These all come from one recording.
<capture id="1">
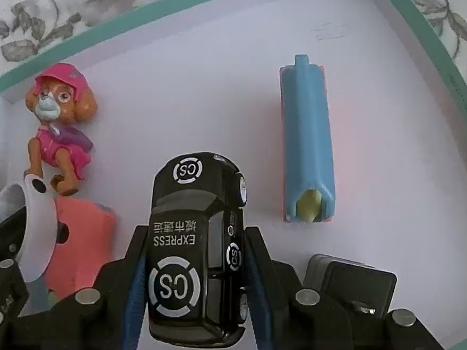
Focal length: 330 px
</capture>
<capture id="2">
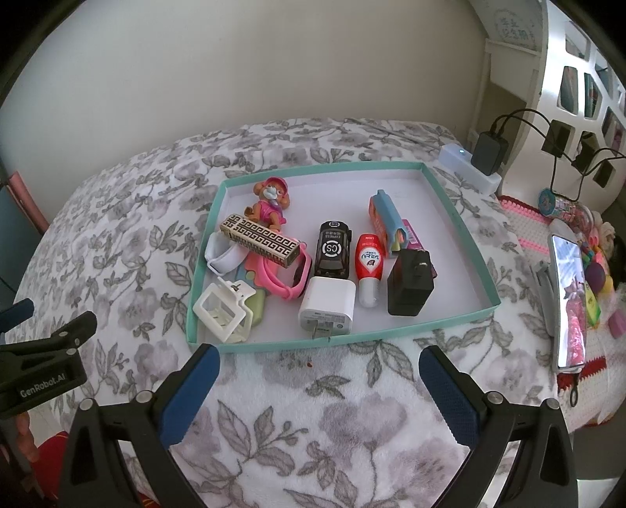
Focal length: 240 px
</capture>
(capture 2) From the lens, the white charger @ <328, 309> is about 0.179 m away.
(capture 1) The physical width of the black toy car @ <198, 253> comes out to 0.031 m.
